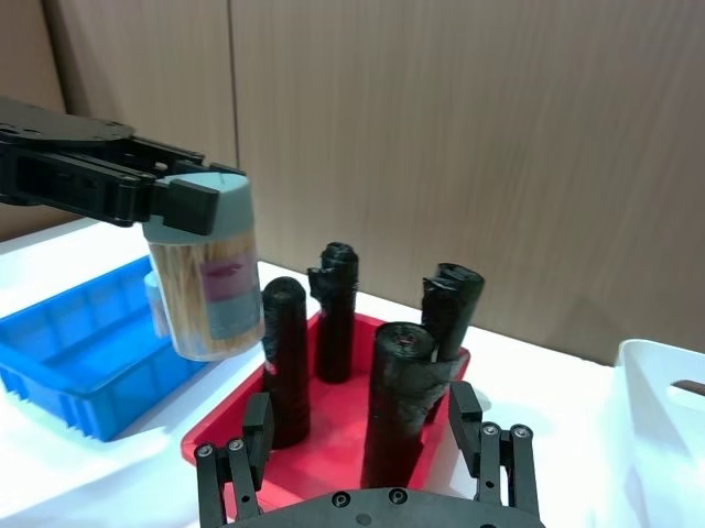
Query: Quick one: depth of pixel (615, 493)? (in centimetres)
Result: The camera is 31.1 centimetres from pixel (615, 493).
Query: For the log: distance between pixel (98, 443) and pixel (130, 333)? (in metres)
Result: Just about 0.181 metres.
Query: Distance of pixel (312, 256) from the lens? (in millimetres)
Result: The camera is 718 millimetres from pixel (312, 256).
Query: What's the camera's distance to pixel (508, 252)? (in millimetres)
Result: Roughly 563 millimetres.
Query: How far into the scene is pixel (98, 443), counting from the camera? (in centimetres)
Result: Roughly 40.4 centimetres from the viewpoint.
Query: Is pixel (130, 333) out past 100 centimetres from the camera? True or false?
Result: False
